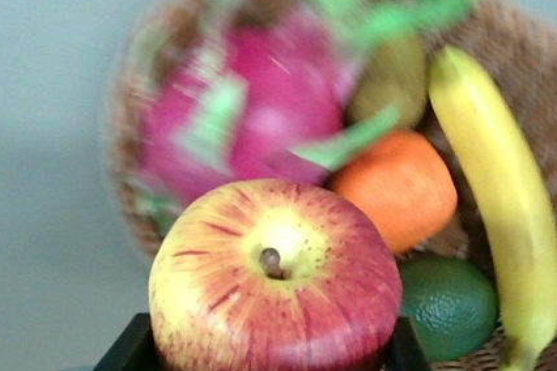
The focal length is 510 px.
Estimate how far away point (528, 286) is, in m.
0.303
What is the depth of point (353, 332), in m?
0.125
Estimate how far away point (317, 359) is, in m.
0.120
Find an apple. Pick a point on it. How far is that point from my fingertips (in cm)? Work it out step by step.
Where the fingertips would meet: at (273, 356), depth ≈ 16.4 cm
Apple: at (273, 302), depth ≈ 12.3 cm
Forward = object depth - fingertip depth = 12.3 - 16.4 = -4.1 cm
Right of the fingertips ≈ 0.3 cm
Down from the fingertips ≈ -2.9 cm
Total distance = √(forward² + right² + down²) = √((-4.1)² + 0.3² + (-2.9)²) = 5.0 cm
